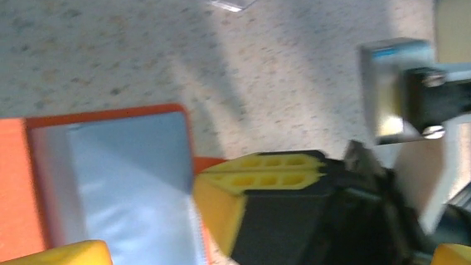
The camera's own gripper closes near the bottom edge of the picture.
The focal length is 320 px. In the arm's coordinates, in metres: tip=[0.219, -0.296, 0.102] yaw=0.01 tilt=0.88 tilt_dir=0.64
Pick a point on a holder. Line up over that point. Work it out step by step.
Holder: pixel (123, 208)
Where the gripper would land: (148, 213)
Gap right in the image ≈ -0.012 m
Gap up in the image ≈ 0.003 m
Image right, in the arm's axes = (cos(yaw), sin(yaw)) = (cos(0.01), sin(0.01)) = (1.000, 0.010)
Image up, in the arm's axes = (-sin(yaw), cos(yaw)) = (-0.010, 1.000)
Move = gap right · image right + gap up · image up = -0.012 · (1.000, 0.010) + 0.003 · (-0.010, 1.000) = (-0.012, 0.003) m
New position = tip + move = (0.219, -0.296) + (-0.012, 0.003) = (0.207, -0.293) m
Distance to move = √((-0.012)² + 0.003²) = 0.012 m
Lined up before the move (within 0.02 m)? 0.012 < 0.02, so yes
